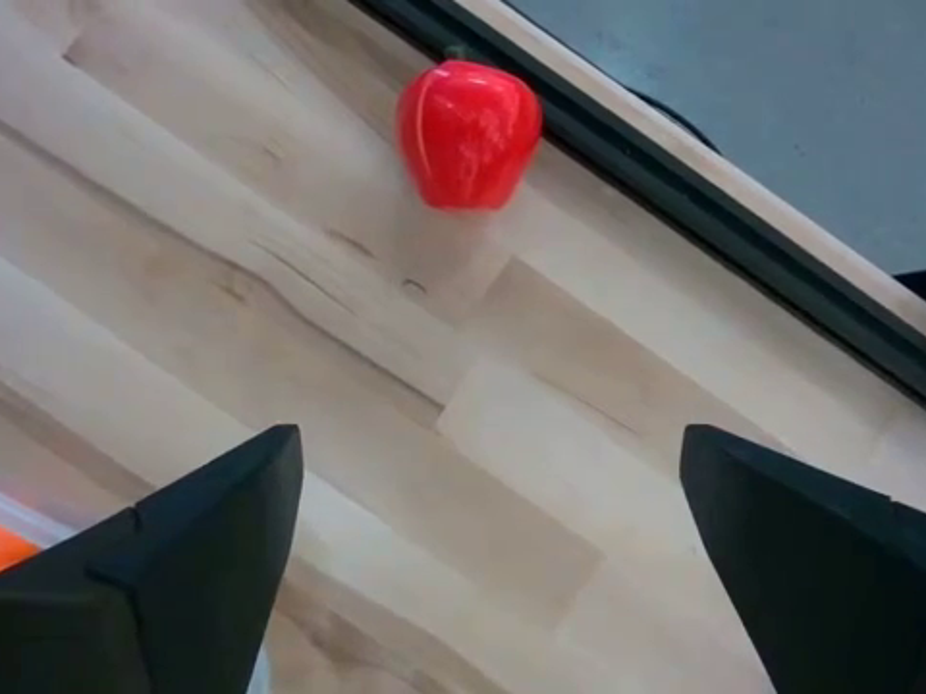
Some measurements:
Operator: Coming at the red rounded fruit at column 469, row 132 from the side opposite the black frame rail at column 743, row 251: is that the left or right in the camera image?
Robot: left
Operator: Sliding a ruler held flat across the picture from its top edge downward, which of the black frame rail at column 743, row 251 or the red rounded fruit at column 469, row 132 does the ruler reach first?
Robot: the red rounded fruit
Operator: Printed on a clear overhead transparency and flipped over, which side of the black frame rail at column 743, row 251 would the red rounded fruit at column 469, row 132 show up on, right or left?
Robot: right
